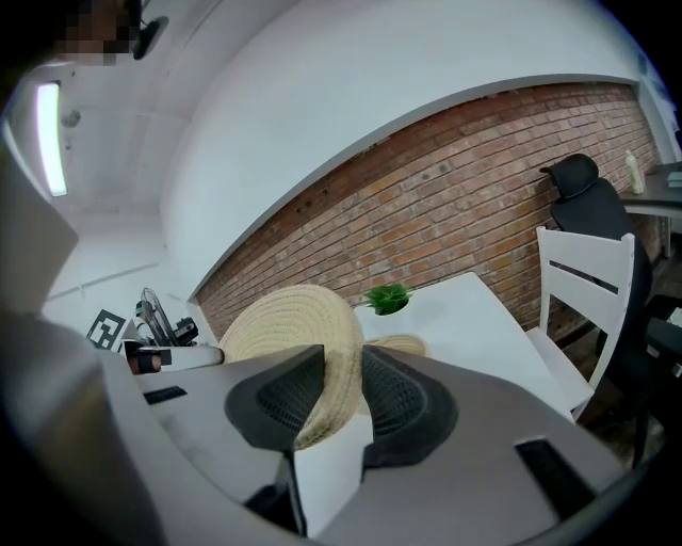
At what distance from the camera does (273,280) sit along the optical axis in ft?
3.647

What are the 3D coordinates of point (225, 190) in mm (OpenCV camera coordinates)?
(-794, -526, 885)

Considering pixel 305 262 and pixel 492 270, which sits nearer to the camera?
pixel 492 270

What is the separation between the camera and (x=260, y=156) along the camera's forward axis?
2.380 feet

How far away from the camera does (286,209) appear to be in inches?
36.19

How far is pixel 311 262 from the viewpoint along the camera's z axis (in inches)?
36.98

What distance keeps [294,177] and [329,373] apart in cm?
81.0

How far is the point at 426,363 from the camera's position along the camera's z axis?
7.5 cm

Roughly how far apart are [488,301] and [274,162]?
3.499ft

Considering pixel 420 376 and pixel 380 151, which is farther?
pixel 380 151

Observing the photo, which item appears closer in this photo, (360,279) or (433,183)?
(433,183)

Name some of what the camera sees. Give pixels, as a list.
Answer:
- lid (282, 320)

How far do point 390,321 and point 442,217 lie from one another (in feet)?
1.697

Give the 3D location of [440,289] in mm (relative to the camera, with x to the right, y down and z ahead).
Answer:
(401, 87, 601)

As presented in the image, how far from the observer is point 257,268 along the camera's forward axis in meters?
1.154

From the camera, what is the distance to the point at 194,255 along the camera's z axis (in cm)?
130.2

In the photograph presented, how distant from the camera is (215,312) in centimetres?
176.3

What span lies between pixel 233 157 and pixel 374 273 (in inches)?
44.25
